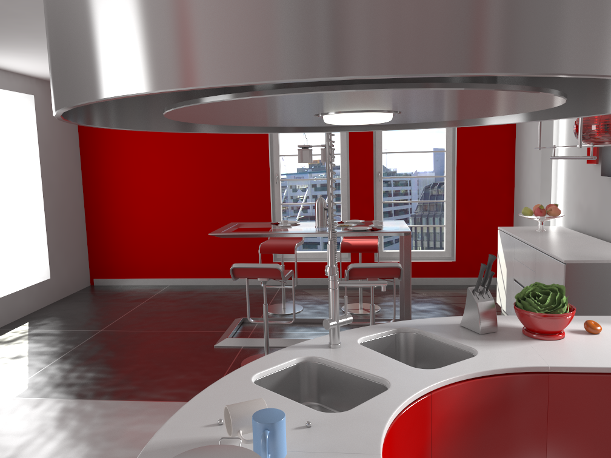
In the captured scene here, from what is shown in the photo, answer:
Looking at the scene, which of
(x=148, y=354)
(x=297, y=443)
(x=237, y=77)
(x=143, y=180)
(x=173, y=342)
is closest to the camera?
(x=237, y=77)

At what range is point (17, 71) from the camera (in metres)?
5.63

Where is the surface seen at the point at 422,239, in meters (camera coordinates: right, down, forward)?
(1.48, 0.13, 6.82)

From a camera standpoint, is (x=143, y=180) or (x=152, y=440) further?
(x=143, y=180)

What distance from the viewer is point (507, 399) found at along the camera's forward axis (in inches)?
73.0

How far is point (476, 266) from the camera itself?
6.67 meters

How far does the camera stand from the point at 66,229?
6.67 m

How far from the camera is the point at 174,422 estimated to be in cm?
151

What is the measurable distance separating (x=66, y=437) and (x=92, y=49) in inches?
133

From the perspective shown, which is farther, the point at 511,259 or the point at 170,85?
the point at 511,259

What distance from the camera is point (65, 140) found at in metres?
6.69

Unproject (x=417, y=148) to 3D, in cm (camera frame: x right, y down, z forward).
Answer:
(139, -101, 669)

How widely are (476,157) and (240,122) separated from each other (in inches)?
245

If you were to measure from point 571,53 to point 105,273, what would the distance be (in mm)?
7472

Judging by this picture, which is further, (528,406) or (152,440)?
(528,406)

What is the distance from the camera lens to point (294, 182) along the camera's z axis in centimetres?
690

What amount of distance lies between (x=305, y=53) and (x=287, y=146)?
6.61 meters

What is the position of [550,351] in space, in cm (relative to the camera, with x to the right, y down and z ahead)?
(91, 45, 198)

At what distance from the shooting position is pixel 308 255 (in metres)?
6.99

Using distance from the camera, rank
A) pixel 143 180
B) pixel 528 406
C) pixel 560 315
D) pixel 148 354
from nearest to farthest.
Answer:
pixel 528 406, pixel 560 315, pixel 148 354, pixel 143 180

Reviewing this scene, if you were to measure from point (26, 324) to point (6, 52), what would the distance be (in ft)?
8.75

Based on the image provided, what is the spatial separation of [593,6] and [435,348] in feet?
6.58

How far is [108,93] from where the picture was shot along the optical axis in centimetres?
38
